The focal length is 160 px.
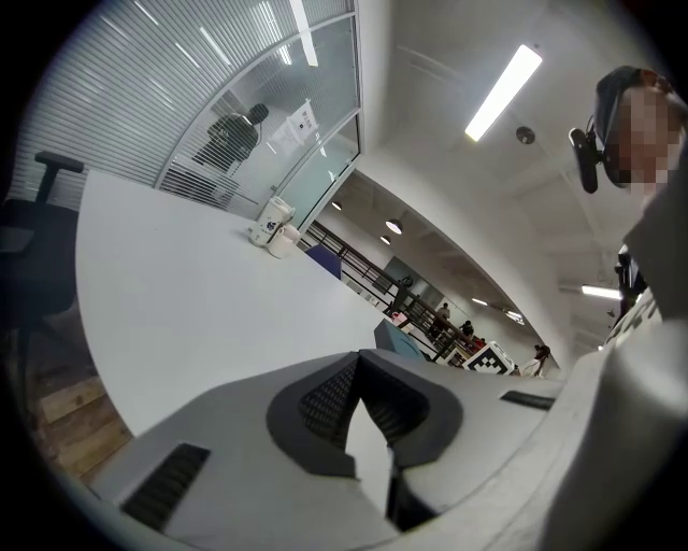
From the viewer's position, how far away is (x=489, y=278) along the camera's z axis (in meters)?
2.263

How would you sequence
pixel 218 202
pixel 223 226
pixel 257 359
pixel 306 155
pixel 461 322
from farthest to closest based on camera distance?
pixel 461 322
pixel 306 155
pixel 218 202
pixel 223 226
pixel 257 359

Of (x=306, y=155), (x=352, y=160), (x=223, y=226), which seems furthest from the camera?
(x=352, y=160)

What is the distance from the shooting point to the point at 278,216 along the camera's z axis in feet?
1.763

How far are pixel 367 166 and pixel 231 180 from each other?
1.951 meters

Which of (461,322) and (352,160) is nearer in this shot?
(352,160)

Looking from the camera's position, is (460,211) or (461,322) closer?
(460,211)

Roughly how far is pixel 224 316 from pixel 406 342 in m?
0.479

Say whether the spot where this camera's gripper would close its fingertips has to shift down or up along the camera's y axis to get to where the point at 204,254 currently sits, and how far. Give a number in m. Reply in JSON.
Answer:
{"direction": "up", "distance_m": 0.096}

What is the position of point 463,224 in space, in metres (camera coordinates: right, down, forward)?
(1.783, -0.782, 2.181)

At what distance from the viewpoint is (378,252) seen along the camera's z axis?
4495 mm

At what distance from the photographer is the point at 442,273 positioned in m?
4.145

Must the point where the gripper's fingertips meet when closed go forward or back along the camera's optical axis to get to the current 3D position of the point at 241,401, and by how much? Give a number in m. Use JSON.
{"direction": "back", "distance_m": 0.063}

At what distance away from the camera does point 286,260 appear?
0.630m

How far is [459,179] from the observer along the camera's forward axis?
2.102m

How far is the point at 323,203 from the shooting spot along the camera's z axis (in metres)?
2.252

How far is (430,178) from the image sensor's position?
7.030ft

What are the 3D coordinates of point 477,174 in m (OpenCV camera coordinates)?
(2.142, -1.669, 2.043)

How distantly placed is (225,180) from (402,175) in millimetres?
2269

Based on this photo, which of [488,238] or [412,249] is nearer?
[488,238]

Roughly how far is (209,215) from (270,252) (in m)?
0.267

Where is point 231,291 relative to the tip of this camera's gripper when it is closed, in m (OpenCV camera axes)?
(-0.230, -0.022, 0.154)

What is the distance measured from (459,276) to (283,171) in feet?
15.386

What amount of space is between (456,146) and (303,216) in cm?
264.8

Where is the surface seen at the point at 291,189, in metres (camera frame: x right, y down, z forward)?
(-0.612, -0.887, 1.538)

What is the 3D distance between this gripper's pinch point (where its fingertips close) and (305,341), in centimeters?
21.8

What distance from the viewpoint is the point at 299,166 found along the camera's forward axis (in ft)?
4.393
